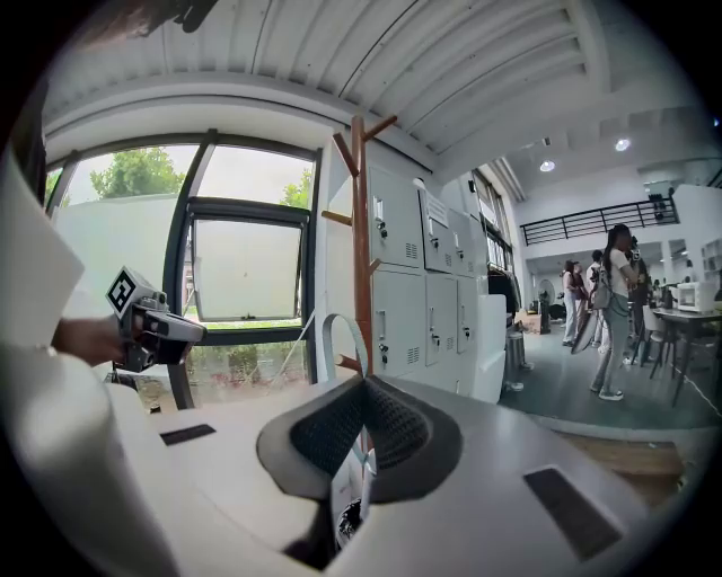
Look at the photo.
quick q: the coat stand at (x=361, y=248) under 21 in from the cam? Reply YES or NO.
YES

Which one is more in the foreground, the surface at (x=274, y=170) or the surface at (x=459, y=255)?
The surface at (x=459, y=255)

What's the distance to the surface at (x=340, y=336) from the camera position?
Approx. 30.5 in

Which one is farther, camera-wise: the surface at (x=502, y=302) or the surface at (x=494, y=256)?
The surface at (x=494, y=256)

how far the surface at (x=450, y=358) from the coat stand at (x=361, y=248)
Approx. 34.1 in

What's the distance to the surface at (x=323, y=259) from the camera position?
Approx. 41.4 in

